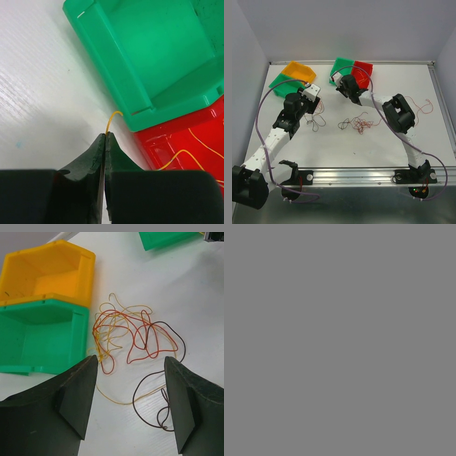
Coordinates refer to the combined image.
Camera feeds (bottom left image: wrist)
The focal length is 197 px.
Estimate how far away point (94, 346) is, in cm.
36.1
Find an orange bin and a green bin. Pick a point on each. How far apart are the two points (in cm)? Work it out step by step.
Orange bin: pixel (41, 269), depth ≈ 43.1 cm
Green bin: pixel (26, 335), depth ≈ 42.0 cm
Offset across the image ≈ 14.8 cm
Depth offset = 43.1 − 42.0 = 1.1 cm
Distance = √(offset across the image² + depth offset²) = √(14.8² + 1.1²) = 14.8 cm
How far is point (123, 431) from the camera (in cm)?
30.6
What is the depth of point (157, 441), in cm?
28.7
